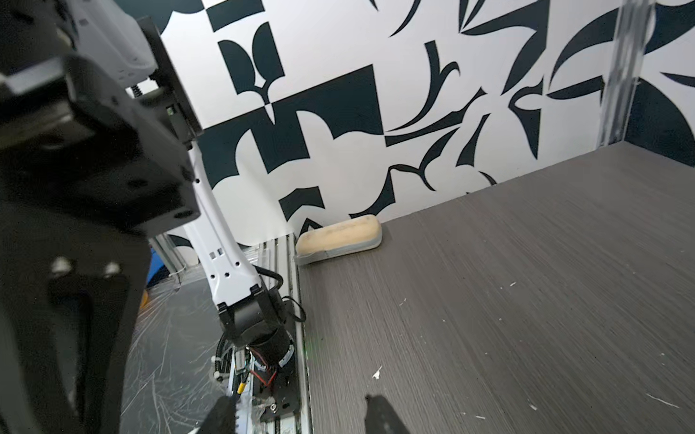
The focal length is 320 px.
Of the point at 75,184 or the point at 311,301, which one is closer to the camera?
the point at 75,184

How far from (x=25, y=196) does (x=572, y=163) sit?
0.863 metres

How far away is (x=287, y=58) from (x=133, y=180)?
0.570 m

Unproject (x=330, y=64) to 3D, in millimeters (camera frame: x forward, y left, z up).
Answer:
(620, 37, 271)

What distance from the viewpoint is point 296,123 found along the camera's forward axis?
658 mm

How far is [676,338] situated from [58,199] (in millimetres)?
585

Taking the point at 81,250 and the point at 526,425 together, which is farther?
the point at 526,425

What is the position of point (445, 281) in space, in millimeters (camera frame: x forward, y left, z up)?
(558, -158, -102)

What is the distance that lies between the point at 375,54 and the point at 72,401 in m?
0.656

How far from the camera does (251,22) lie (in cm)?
55.5

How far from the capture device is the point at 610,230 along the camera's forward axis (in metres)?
0.573

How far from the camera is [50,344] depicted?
0.073 m

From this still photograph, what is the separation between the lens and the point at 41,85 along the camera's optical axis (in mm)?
69

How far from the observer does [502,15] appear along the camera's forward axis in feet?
2.120

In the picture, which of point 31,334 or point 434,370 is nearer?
point 31,334

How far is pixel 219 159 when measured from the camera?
25.90 inches

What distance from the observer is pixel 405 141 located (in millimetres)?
728

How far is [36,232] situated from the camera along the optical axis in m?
0.072

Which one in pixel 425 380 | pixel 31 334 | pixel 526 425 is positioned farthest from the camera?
pixel 425 380

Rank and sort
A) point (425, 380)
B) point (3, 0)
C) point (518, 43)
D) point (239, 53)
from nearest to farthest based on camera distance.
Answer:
point (3, 0) < point (425, 380) < point (239, 53) < point (518, 43)

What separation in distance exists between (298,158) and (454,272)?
1.234 feet

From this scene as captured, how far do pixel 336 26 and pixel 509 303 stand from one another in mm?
517

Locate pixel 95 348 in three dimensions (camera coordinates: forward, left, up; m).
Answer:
(0.092, 0.081, -0.040)
